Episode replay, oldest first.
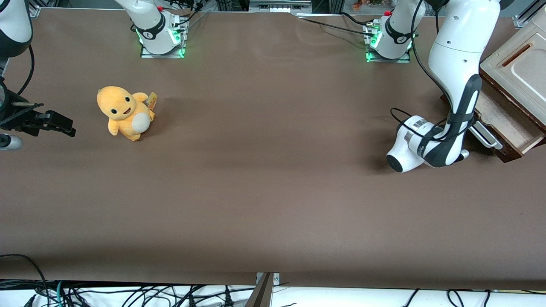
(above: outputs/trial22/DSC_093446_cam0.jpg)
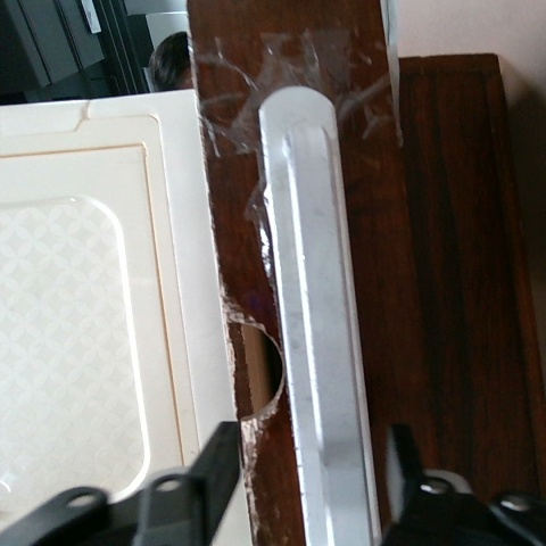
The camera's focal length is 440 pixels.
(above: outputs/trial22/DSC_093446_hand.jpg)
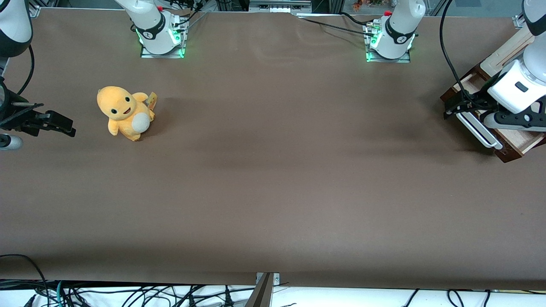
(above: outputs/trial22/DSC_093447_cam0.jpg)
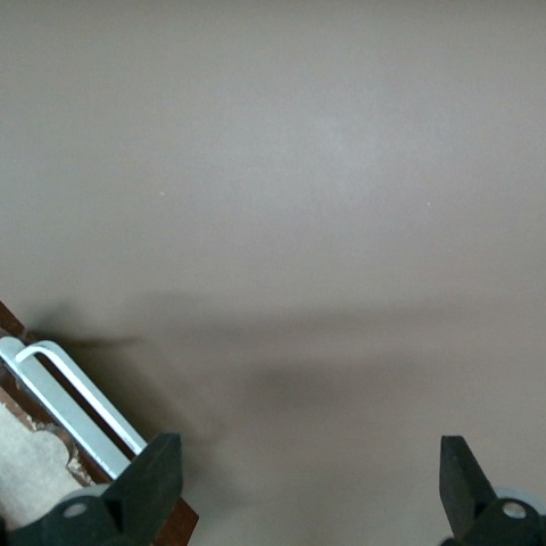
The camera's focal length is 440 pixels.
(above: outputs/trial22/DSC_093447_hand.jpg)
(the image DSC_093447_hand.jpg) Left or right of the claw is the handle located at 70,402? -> Left.
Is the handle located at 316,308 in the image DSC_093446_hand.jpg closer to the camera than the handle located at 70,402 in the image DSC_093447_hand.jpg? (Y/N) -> Y.
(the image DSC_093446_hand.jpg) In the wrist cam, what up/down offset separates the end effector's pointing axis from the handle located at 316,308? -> Up 1.7in.
